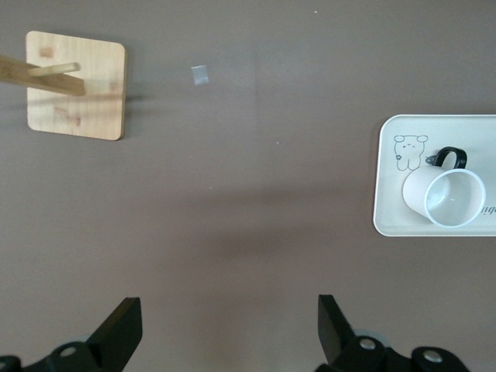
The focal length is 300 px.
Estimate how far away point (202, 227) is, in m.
0.557
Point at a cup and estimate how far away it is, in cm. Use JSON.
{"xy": [446, 197], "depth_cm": 54.5}
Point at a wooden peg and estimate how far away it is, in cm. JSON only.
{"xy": [14, 71], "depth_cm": 35.0}
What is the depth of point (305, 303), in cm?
58.5
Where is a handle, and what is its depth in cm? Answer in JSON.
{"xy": [460, 163], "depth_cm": 46.0}
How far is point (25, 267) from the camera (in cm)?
57.3
